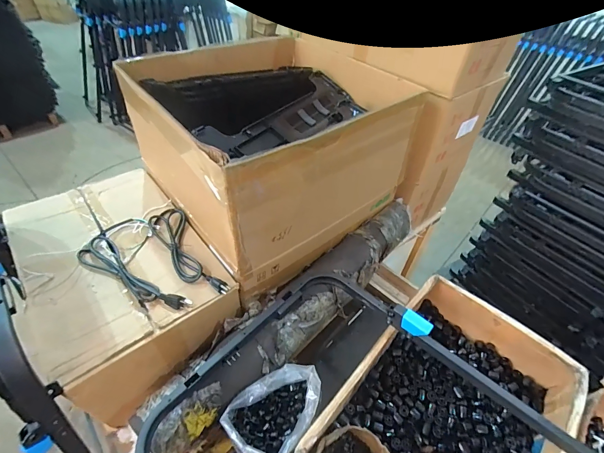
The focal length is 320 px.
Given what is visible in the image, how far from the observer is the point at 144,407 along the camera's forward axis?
1.799 feet

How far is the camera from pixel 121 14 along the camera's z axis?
2079 millimetres

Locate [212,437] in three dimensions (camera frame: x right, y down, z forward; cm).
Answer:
(-20.1, 47.4, 71.0)

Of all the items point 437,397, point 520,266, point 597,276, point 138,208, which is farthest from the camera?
point 520,266

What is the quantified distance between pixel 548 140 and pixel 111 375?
4.928 feet

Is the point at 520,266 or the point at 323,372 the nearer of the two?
the point at 323,372

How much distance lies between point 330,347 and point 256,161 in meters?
0.633

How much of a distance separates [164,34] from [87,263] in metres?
2.300

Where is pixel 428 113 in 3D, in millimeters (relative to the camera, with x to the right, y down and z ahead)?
(317, -283, 791)

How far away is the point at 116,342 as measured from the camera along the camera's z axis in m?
0.571

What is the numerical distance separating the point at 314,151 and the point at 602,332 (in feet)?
4.885

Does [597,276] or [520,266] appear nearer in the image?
[597,276]

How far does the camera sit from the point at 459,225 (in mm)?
2290

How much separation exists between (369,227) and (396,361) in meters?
0.342

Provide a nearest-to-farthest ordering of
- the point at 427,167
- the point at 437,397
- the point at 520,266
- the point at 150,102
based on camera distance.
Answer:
1. the point at 150,102
2. the point at 437,397
3. the point at 427,167
4. the point at 520,266

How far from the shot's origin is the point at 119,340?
574 mm

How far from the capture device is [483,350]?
2.494 ft

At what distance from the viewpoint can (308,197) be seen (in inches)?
25.61

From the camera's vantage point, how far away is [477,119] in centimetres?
95.9

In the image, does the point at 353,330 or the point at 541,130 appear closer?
the point at 353,330

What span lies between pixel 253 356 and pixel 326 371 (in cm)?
34.8

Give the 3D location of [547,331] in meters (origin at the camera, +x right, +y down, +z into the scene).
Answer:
(1.130, 0.485, 1.451)

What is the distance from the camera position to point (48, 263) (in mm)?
665
